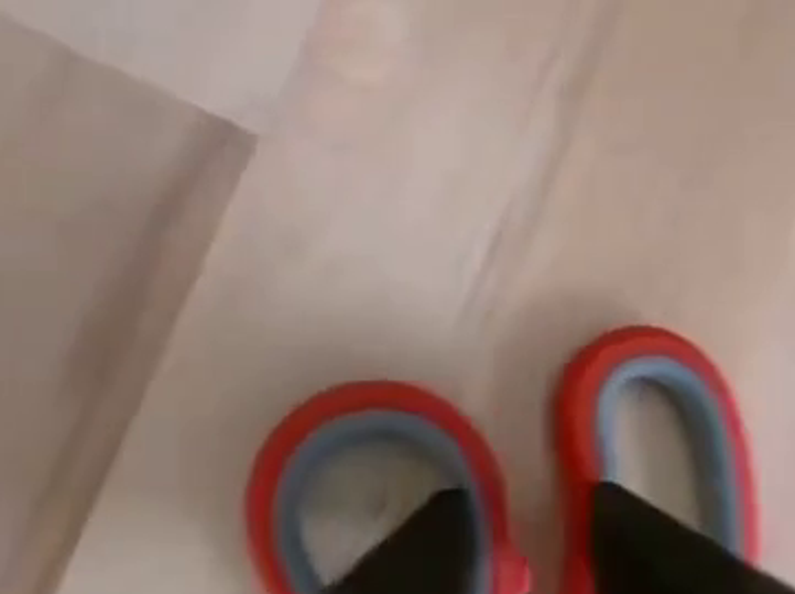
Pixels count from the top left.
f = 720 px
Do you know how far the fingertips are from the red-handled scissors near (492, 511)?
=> 17 mm in a straight line.
